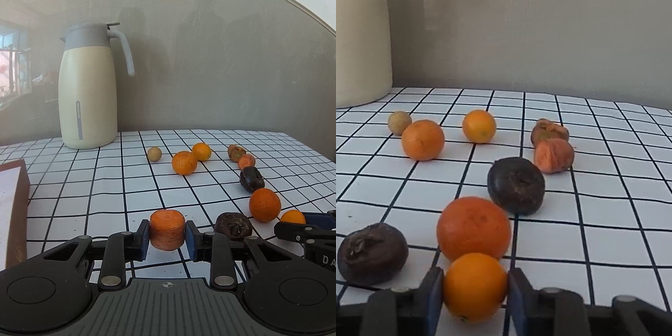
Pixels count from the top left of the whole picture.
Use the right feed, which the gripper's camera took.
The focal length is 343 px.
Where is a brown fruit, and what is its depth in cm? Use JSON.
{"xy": [548, 132], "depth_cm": 30.8}
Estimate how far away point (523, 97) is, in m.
0.484
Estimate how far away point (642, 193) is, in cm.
27.1
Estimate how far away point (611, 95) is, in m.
0.504
